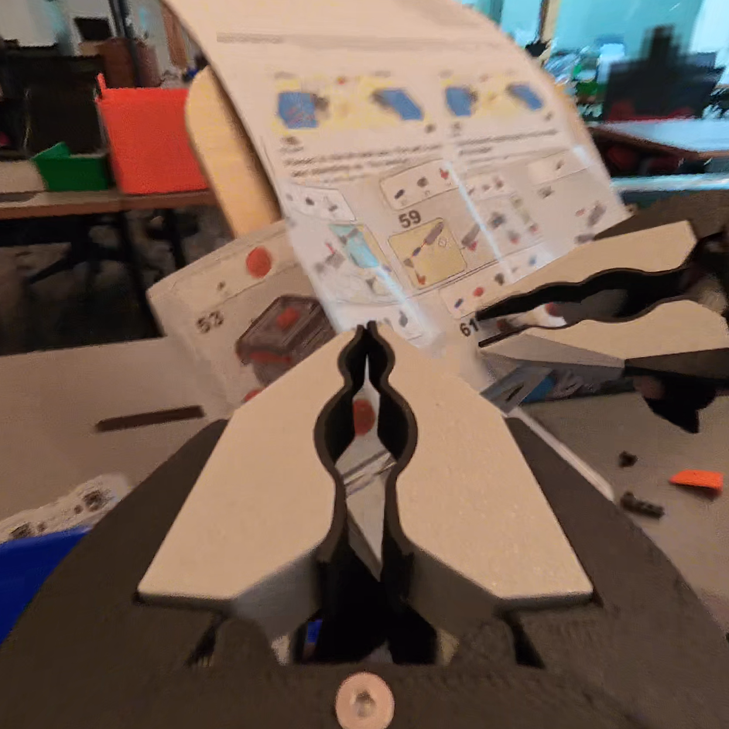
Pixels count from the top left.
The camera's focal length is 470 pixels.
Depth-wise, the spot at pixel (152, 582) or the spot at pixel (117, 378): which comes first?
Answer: The spot at pixel (152, 582)
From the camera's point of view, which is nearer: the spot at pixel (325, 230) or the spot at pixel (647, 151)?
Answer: The spot at pixel (325, 230)
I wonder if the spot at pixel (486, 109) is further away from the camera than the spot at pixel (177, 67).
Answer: No
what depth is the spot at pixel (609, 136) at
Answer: Roughly 238.4 cm
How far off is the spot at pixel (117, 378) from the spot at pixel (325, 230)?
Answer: Roughly 41.5 cm
